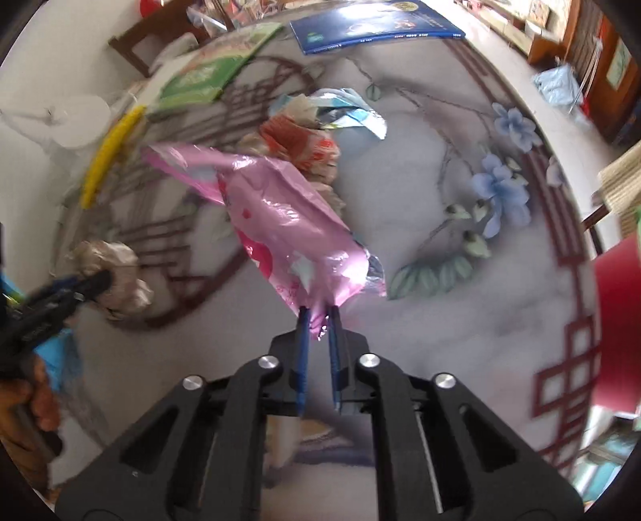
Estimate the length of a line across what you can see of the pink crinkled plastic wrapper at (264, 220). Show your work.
Actual size ≈ 4.5 cm
Edges: (242, 243), (307, 180)
Apparent size = √((307 − 242)² + (243 − 180)²) = 91 px
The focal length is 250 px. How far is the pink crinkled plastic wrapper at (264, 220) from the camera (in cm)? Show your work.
Depth = focal length × actual size / apparent size = 250 × 4.5 / 91 = 12.4 cm
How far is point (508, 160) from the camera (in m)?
0.153
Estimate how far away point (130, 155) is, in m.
0.295
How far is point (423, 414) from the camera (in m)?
0.064
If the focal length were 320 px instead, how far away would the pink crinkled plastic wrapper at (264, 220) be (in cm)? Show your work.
Depth = focal length × actual size / apparent size = 320 × 4.5 / 91 = 15.8 cm
